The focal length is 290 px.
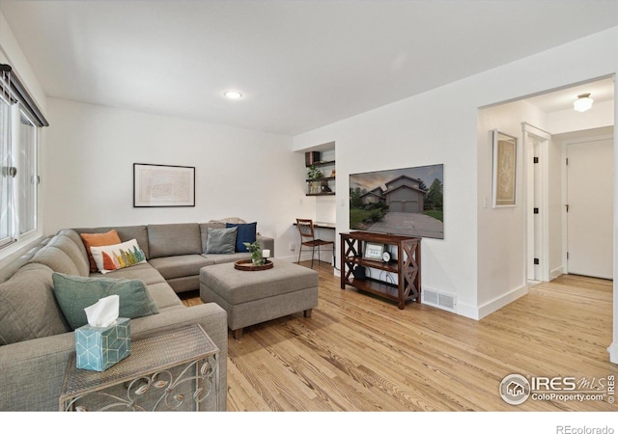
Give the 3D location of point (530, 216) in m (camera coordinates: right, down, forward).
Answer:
(3.24, -0.01, 4.27)

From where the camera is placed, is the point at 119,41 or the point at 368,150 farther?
the point at 368,150

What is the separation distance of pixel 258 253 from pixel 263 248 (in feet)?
4.24

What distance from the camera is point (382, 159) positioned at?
3.74 m

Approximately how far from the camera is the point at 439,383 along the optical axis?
1843 millimetres

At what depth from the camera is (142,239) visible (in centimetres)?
375

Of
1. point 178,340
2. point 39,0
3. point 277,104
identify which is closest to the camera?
point 178,340

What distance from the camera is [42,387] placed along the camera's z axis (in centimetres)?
103

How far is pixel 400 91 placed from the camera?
10.6ft

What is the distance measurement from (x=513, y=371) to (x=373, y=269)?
2.07 metres

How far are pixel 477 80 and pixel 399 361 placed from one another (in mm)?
2620

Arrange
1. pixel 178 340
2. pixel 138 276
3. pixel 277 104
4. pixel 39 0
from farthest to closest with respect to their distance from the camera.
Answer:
pixel 277 104, pixel 138 276, pixel 39 0, pixel 178 340

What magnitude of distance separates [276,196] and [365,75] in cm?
290

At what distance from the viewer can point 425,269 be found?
3.28 m

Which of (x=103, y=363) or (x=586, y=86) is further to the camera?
(x=586, y=86)

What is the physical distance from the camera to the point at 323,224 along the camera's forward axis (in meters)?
5.29

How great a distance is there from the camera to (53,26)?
203 cm

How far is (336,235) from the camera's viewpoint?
178 inches

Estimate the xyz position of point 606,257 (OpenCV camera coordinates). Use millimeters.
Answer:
(4273, 589, 4191)

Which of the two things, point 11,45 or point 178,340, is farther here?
point 11,45

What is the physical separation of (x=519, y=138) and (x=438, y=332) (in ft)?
8.15

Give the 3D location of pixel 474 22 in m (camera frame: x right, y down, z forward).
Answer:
(1.13, -1.33, 1.99)

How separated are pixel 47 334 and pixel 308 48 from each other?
2.40 metres
